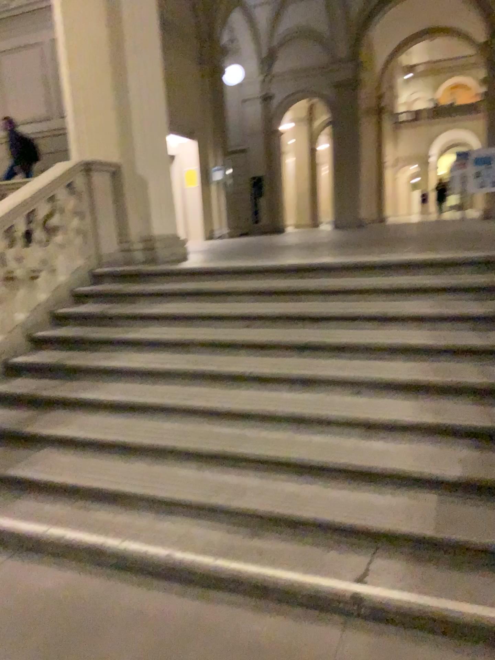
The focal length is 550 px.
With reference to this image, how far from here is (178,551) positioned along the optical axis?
264 centimetres

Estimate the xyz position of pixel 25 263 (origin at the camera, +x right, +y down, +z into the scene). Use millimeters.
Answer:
(-1852, -502, 4594)

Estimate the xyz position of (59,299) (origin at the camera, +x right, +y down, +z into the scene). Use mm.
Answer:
(-1687, -214, 4934)

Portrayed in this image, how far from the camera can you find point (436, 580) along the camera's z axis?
228 cm

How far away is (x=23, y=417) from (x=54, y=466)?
52cm

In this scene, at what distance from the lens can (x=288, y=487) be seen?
2783 mm

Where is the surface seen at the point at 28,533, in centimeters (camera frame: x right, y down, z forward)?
(-117, 113, 294)

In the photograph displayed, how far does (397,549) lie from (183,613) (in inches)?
39.1

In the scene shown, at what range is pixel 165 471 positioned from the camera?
9.94ft

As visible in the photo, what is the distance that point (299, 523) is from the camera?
2738mm

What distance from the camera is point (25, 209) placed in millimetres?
4551

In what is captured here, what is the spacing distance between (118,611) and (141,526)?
479mm

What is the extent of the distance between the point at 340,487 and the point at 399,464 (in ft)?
1.07

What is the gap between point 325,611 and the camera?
2352mm

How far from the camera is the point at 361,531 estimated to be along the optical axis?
259cm

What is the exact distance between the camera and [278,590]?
2.44m

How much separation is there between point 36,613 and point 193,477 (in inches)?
37.6
